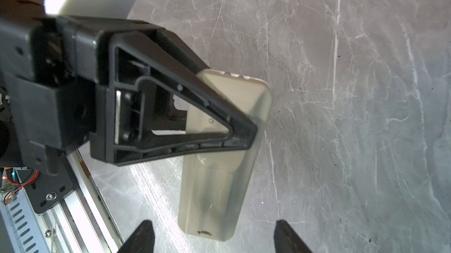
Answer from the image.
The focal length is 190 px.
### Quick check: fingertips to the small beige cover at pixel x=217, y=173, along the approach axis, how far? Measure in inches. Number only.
1.4

